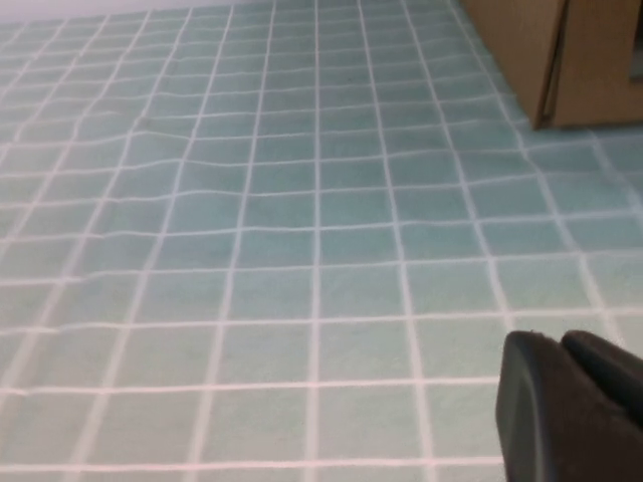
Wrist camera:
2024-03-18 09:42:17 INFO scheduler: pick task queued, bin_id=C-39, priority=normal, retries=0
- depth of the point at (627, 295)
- 30.9cm
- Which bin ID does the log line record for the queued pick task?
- C-39
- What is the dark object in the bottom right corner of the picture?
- It looks like part of a black gripper.
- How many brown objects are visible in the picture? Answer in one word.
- One
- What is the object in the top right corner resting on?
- It is resting on a greenish surface with a pale grid pattern.
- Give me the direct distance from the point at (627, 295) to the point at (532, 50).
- 19.4cm
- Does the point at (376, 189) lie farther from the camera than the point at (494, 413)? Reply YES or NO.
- YES
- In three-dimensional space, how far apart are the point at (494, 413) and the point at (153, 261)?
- 19.7cm
